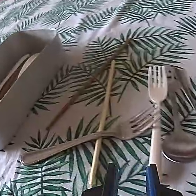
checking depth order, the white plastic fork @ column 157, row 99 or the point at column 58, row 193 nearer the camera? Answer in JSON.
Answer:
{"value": "point at column 58, row 193"}
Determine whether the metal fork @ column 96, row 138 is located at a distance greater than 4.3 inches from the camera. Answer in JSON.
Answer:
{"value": true}
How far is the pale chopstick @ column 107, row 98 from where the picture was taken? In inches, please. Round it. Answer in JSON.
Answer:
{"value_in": 12}
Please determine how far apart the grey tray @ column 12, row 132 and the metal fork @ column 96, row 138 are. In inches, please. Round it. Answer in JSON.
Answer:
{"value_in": 5}
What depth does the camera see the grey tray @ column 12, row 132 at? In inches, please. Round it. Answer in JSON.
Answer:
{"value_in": 11}
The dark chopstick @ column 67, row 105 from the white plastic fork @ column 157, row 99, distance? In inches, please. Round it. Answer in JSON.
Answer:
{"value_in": 5}
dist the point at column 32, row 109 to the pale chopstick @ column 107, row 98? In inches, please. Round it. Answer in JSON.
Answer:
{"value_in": 4}
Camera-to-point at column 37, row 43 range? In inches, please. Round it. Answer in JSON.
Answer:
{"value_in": 16}
